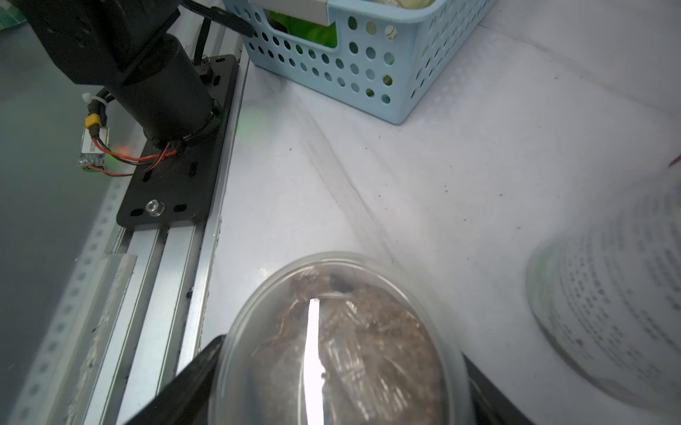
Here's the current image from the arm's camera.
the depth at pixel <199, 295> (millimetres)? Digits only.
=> 162
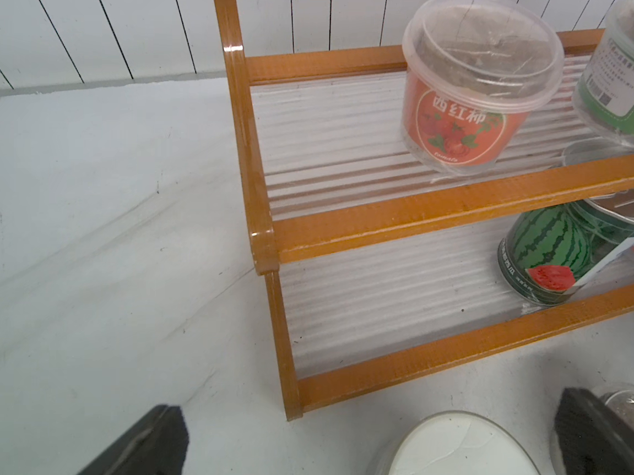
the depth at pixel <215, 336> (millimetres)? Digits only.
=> 314
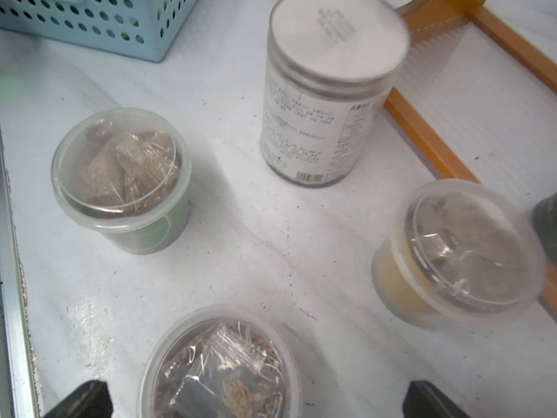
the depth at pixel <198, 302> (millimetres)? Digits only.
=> 204
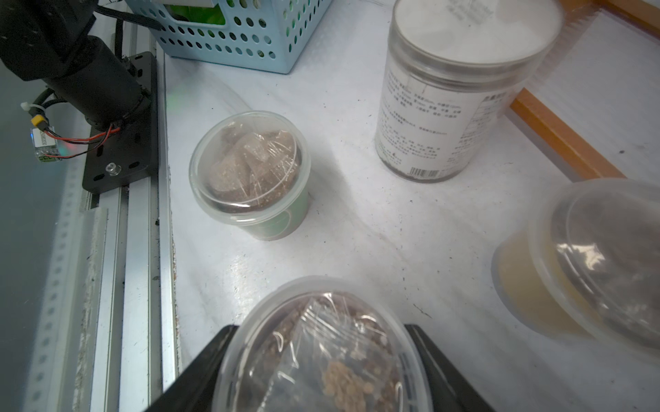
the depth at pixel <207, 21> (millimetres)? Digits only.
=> 253
